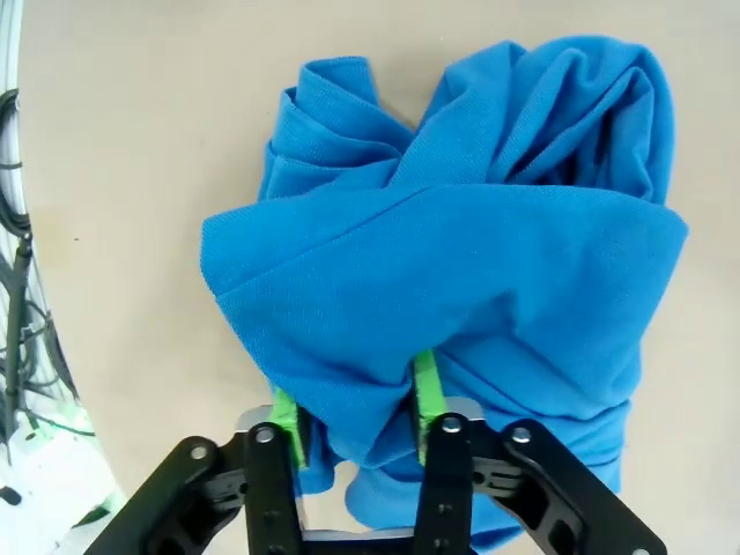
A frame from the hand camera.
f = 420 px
Input: Check the photo: how much farther is the surface at (x=265, y=26) than the blue garment at (x=463, y=266)? A rough figure will do. Answer in a sentence.
Output: The front-to-back separation from the blue garment at (x=463, y=266) back to the surface at (x=265, y=26) is 5 centimetres.
Input: Which has the lower depth value, the surface at (x=47, y=100) or the surface at (x=406, y=257)? Answer in a sentence.
Output: Between the surface at (x=47, y=100) and the surface at (x=406, y=257), the lens is nearest to the surface at (x=406, y=257).
Input: Pick the nearer of the surface at (x=42, y=525) and the surface at (x=550, y=309). Answer in a sentence.
Output: Checking the surface at (x=42, y=525) against the surface at (x=550, y=309), the one with less depth is the surface at (x=550, y=309).
Input: So how far away from us is the surface at (x=102, y=335) in this picture? A rough figure will do. Answer in a sentence.
Output: From where the picture was taken, the surface at (x=102, y=335) is about 24 centimetres away.
Input: So how far is the surface at (x=620, y=347) from the blue garment at (x=463, y=266)? A rough figure will do. Answer in a sentence.
Output: The surface at (x=620, y=347) and the blue garment at (x=463, y=266) sit about 6 centimetres from each other.
